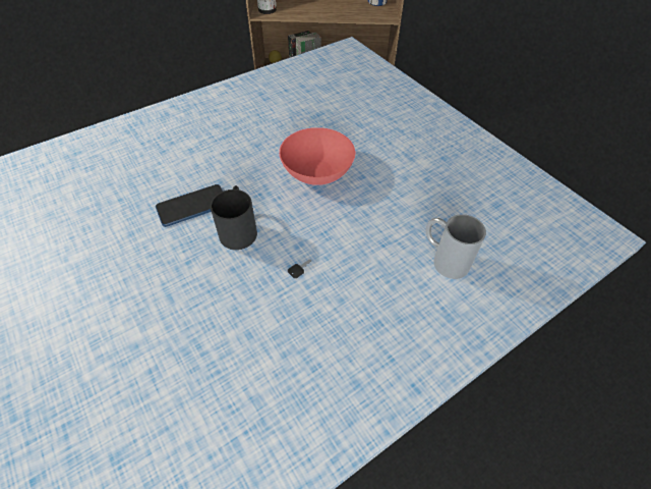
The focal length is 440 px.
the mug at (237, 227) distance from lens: 80.6 centimetres
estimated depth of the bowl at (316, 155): 101.8 centimetres
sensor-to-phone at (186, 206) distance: 91.4 centimetres
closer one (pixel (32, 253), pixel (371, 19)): pixel (32, 253)
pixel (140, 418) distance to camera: 65.9 centimetres
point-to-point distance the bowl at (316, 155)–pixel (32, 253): 61.5 centimetres
